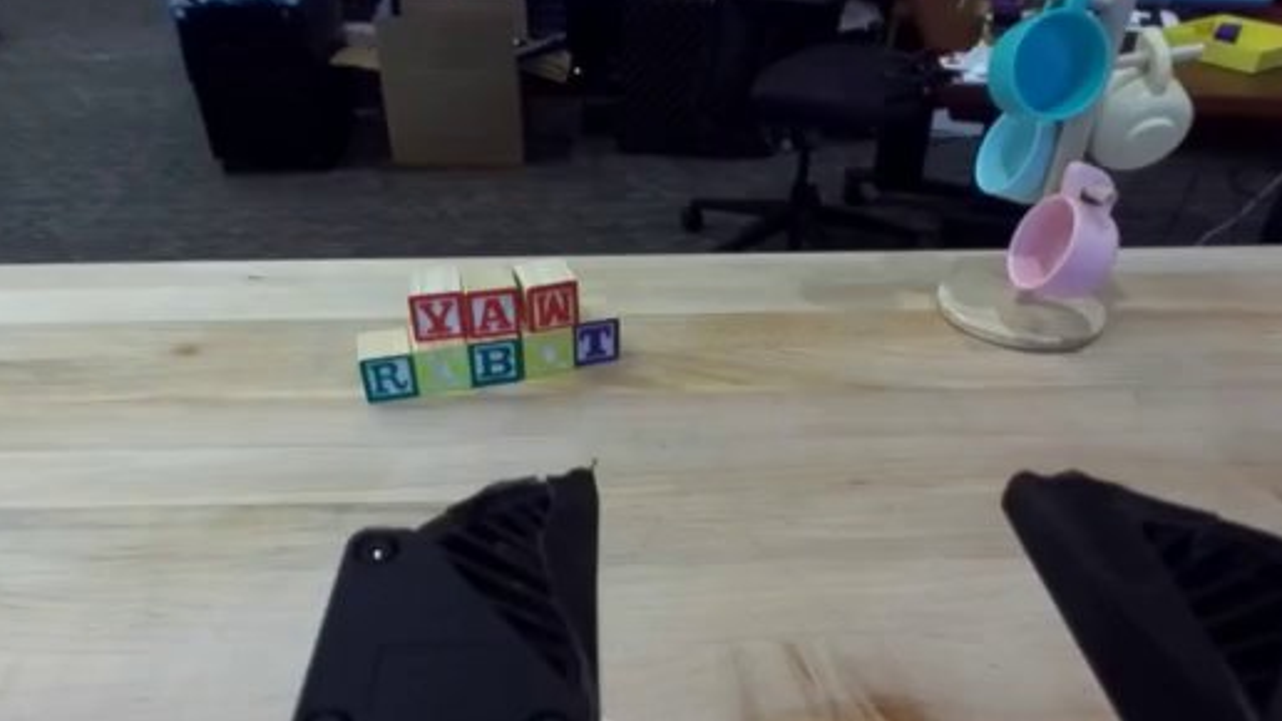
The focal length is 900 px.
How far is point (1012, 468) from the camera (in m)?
0.462
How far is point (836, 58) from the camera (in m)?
2.184
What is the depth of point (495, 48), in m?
2.982
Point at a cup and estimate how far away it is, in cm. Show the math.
Location: (1067, 232)
Endpoints: (1048, 294), (1091, 166)
Apparent span = sqrt((1091 - 1048)^2 + (294 - 166)^2) = 135 px
Physical span: about 7.5 cm
Distance from the camera = focal length * physical span / apparent span = 900 * 7.5 / 135 = 50.0 cm
